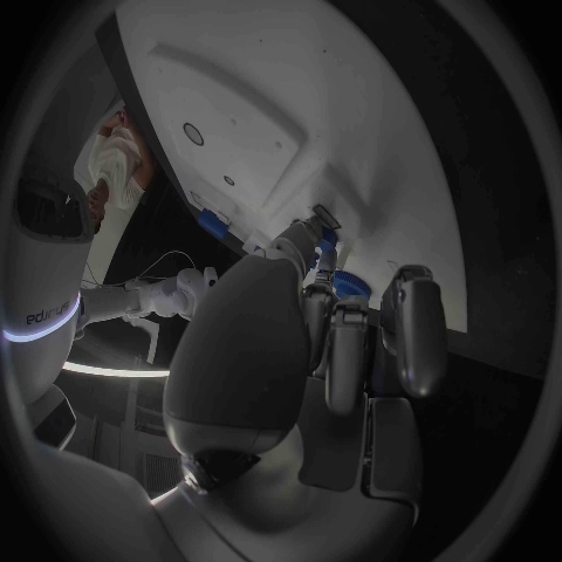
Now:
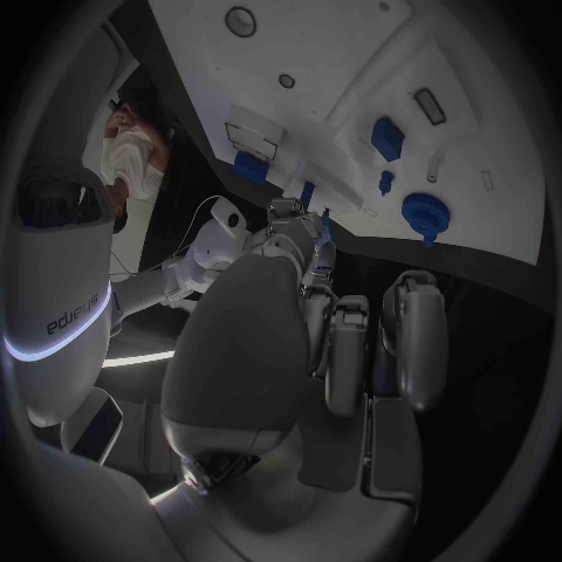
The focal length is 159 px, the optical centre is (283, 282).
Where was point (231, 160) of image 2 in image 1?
[199, 209]
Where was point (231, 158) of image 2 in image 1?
[199, 208]
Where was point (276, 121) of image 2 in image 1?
[230, 197]
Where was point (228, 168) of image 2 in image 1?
[197, 213]
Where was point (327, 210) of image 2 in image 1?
hidden
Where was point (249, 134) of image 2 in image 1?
[208, 204]
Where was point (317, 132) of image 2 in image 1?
[259, 214]
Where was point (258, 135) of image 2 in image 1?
[214, 207]
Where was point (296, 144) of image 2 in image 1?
[246, 217]
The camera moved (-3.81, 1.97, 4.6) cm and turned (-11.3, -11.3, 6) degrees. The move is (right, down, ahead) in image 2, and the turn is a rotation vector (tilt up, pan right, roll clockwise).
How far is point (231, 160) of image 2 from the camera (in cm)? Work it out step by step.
In image 1: (199, 209)
Lens distortion: too large to triangulate
Depth: about 28.8 cm
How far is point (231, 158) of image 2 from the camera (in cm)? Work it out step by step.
In image 1: (199, 208)
Lens distortion: too large to triangulate
Depth: about 27.7 cm
